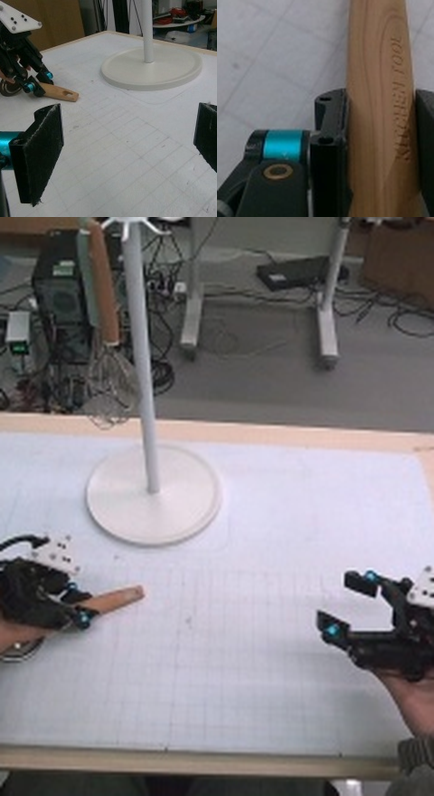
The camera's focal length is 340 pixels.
So how far away from us is the light brown wooden handle at (380, 109) in this picture? Give it in centimeters. Roughly is fine. Answer in JSON.
Answer:
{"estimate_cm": 8}
Compared with point (428, 17), is point (414, 171) closer to the camera? Answer in JSON.
Answer:
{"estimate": true}
Measured from the camera, is point (233, 50) farther than point (323, 152)? Answer in JSON.
Answer:
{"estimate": true}
